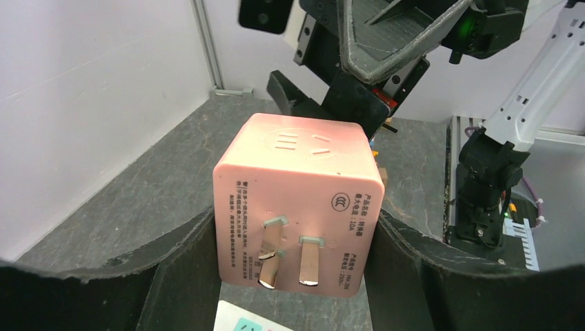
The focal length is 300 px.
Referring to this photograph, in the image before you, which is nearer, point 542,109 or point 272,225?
point 272,225

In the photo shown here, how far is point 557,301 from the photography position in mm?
39

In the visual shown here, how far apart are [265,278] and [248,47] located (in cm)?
88.6

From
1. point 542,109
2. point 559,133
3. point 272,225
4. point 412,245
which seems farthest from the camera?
point 559,133

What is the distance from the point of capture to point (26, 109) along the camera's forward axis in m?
0.528

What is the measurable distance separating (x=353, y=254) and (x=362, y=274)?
0.47 inches

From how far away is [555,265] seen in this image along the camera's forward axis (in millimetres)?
456

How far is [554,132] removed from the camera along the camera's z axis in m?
0.709

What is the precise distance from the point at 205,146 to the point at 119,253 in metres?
0.320

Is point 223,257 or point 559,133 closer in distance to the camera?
point 223,257

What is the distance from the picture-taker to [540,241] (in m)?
0.490

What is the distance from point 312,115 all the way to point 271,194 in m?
0.142

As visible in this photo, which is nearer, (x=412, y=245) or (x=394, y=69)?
(x=412, y=245)

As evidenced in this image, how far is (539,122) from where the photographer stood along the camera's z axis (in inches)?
16.53

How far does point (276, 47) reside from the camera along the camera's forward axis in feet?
2.811

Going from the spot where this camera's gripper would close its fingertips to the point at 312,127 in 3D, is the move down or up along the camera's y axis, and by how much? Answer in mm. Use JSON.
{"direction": "up", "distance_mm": 36}

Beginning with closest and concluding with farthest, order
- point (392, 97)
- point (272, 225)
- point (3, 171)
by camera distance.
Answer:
point (272, 225)
point (392, 97)
point (3, 171)

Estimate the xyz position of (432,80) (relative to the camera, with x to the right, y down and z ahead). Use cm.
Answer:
(34.3, -21.9, 75.4)

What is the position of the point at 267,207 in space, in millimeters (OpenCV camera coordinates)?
(-11, 15, 105)

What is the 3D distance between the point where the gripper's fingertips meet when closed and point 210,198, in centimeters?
50.2

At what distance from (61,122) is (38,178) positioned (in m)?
0.115

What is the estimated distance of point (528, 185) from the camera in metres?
0.580

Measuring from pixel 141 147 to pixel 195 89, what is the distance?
0.858ft

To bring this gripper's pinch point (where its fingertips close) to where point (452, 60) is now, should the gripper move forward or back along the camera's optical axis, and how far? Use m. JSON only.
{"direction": "forward", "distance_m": 0.156}

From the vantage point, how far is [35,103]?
53.7 centimetres

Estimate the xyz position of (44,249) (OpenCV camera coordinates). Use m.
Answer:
(-0.465, 0.154, 0.543)

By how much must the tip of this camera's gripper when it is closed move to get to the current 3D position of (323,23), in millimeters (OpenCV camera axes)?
(21, -120, 60)
